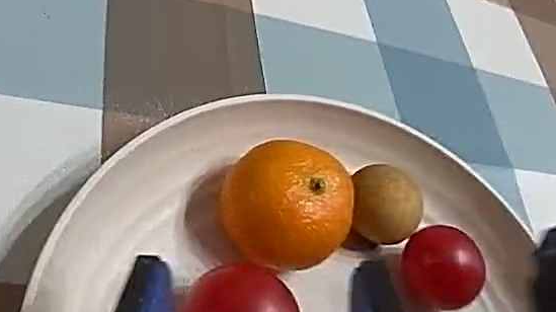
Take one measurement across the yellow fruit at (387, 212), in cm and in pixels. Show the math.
Real size ≈ 2.7 cm
Opposite edges: (387, 165), (387, 244)
Size in the image = 244 − 165 = 79 px
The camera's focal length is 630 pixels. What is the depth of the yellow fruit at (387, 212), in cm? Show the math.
Distance from the camera = focal length × real size / size in the image = 630 × 2.7 / 79 = 21.5 cm
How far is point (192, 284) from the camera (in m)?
0.18
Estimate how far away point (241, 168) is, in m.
0.18
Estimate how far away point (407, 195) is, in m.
0.20
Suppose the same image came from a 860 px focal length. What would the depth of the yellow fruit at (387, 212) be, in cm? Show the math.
Distance from the camera = focal length × real size / size in the image = 860 × 2.7 / 79 = 29.4 cm
